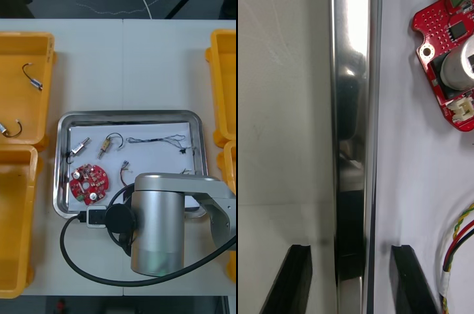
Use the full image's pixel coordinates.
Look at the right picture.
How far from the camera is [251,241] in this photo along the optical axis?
0.10 m

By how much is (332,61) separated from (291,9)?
4.2 centimetres

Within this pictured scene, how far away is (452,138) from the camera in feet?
0.30

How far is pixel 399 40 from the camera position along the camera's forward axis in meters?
0.07

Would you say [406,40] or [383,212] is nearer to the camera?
[406,40]

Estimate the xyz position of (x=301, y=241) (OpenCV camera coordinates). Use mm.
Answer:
(-28, 47, 108)

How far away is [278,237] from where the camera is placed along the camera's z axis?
0.10 metres

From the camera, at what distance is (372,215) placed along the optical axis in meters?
0.10

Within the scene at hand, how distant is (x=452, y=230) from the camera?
4.33 inches

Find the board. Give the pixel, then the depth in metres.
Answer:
(452,63), 0.065 metres

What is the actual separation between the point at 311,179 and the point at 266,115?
0.118ft

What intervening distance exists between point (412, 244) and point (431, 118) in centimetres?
7.1

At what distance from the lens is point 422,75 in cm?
8.1

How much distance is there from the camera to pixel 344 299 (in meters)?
0.08

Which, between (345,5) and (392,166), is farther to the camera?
(392,166)

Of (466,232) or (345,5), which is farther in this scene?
(466,232)

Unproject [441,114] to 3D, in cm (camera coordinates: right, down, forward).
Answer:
(4.1, -1.9, 8.8)

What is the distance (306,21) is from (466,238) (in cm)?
13.1
